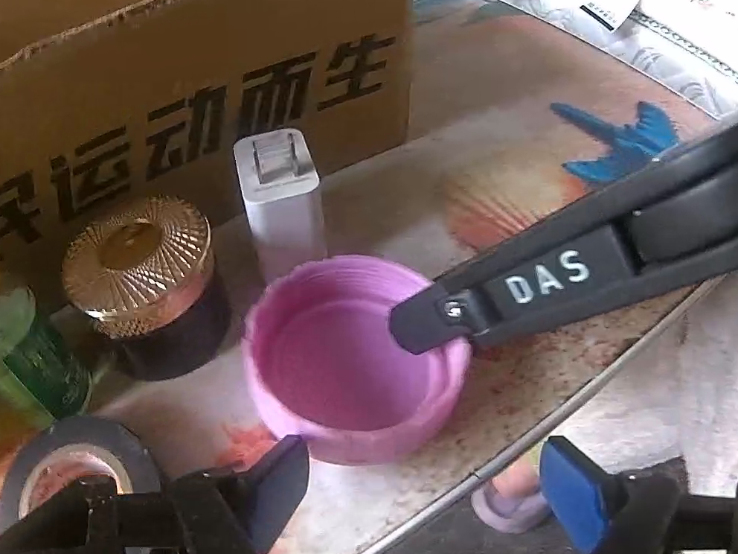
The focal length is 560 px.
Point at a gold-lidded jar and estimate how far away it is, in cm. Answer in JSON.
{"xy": [145, 278], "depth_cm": 16.7}
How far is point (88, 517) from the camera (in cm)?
7.7
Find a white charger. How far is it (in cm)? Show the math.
Pixel: (280, 196)
Endpoints: (246, 213), (321, 194)
Size in pixels = √((321 - 246)² + (213 - 194)²) = 77 px
Actual size ≈ 2.8 cm
Distance = focal length · actual size / size in pixels = 560 · 2.8 / 77 = 20.4 cm
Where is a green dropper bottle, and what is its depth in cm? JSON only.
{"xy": [4, 330], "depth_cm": 13.9}
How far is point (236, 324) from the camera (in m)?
0.214
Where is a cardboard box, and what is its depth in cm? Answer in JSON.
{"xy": [123, 85], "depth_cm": 16.6}
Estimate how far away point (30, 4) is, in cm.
25.9
